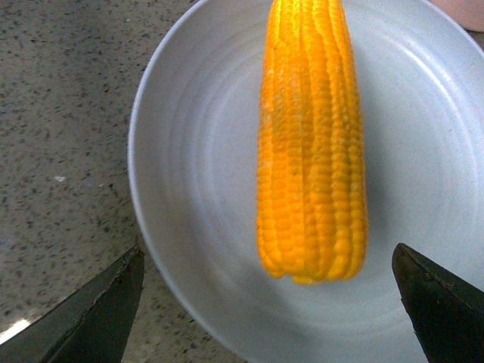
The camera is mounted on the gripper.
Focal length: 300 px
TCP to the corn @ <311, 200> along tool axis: 3.1 cm
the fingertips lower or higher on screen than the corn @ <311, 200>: lower
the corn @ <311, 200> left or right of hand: right
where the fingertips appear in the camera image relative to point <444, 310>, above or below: above
